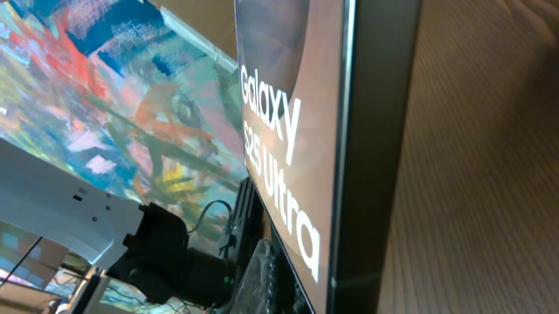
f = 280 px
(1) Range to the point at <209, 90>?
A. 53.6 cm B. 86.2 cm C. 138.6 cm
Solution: B.
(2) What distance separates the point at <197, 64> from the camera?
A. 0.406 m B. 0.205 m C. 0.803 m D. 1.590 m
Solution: C.
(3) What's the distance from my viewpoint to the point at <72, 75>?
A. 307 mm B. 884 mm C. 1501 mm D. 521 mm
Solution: B.
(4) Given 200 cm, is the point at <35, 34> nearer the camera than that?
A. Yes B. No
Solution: A.
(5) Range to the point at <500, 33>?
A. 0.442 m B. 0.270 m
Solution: B.
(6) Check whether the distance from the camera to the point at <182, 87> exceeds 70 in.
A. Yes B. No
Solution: B.
